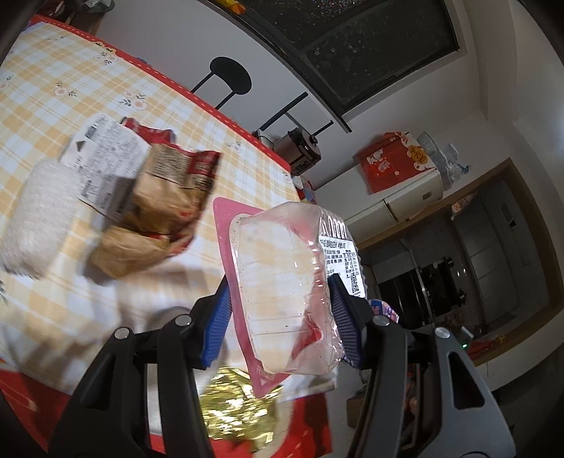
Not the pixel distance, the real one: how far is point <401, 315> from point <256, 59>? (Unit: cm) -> around 350.0 cm
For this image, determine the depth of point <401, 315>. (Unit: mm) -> around 2721 mm
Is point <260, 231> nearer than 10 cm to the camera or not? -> no
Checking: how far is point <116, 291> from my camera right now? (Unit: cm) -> around 17.8 cm
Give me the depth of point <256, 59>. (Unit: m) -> around 0.981 m
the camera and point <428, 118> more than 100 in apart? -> no
